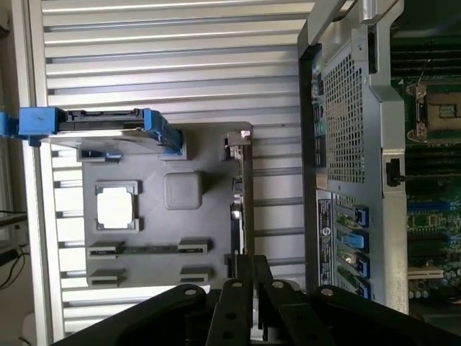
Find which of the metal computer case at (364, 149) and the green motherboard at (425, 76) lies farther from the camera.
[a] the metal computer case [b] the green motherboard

b

